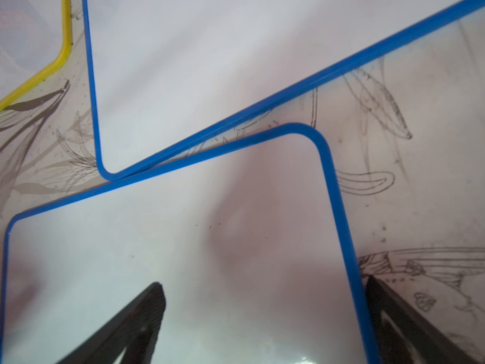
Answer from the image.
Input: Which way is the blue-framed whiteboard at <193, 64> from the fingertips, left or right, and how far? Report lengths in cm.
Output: Left by 5.4 centimeters
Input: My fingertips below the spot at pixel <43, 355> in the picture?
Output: No
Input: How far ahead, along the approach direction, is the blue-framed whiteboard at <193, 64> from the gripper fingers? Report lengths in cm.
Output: Roughly 10.7 centimeters
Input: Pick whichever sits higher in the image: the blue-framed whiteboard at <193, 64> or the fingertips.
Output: The blue-framed whiteboard at <193, 64>
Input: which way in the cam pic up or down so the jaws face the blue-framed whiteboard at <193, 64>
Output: Up
